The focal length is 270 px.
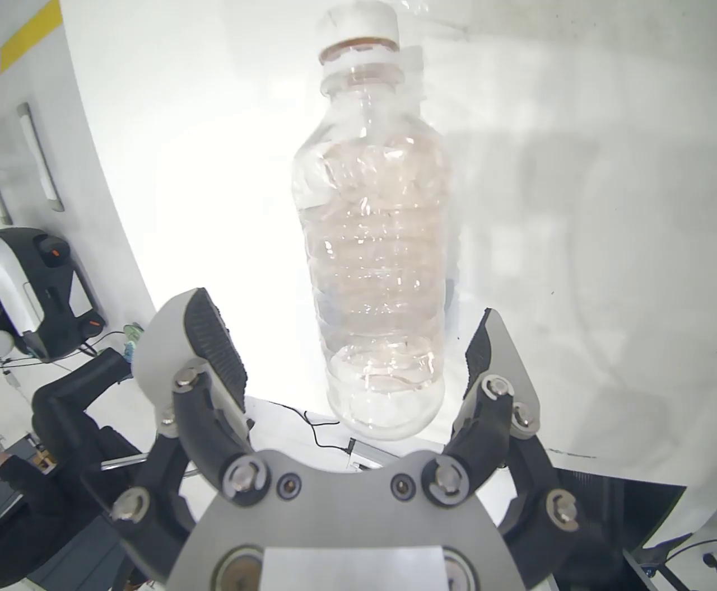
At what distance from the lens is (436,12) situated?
4.05 inches

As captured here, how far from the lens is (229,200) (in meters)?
0.176

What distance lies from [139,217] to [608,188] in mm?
303

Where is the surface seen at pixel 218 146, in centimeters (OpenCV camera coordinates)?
(-8.1, -9.4, 16.2)

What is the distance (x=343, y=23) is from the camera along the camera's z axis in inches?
3.20

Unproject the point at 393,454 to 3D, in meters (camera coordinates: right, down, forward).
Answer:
(0.199, 0.715, 1.213)

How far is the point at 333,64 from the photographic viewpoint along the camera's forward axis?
0.088 meters

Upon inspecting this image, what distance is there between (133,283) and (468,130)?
157.0 cm

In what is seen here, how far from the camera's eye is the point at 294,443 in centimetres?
140.4

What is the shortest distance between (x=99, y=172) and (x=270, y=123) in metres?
1.350

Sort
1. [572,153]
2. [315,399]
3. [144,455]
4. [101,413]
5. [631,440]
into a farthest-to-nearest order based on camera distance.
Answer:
1. [101,413]
2. [144,455]
3. [315,399]
4. [631,440]
5. [572,153]

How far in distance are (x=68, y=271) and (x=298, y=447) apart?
153.5 centimetres

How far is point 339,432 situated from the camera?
125.1 centimetres

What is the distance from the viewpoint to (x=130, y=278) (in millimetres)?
1229

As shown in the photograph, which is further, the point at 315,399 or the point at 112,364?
the point at 112,364

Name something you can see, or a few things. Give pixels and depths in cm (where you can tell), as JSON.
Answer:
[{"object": "white cap", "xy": [359, 24], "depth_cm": 8.1}, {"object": "bottle", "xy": [375, 252]}]

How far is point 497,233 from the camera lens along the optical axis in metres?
0.133

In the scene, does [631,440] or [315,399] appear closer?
[631,440]
